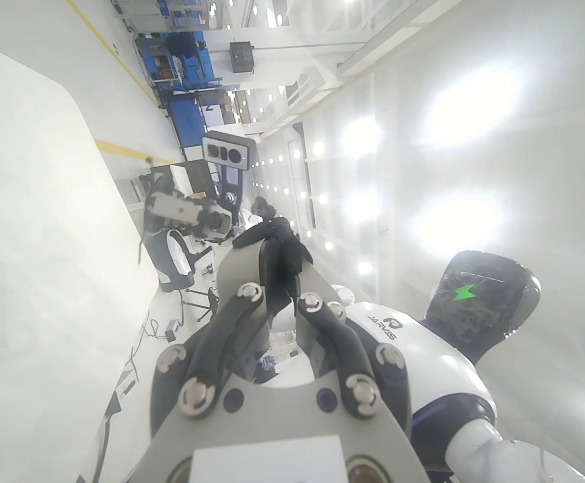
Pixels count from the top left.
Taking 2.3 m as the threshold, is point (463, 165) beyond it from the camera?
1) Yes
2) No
1) Yes
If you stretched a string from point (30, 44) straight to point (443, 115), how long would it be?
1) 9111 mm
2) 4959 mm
2) 4959 mm
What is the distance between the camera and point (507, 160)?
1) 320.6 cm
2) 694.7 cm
1) 320.6 cm
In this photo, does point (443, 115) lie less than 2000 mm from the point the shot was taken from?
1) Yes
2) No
2) No
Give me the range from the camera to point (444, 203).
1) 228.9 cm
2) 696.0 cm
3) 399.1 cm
3) 399.1 cm
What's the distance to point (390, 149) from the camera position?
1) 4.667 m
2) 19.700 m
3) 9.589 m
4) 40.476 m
1) 4.667 m
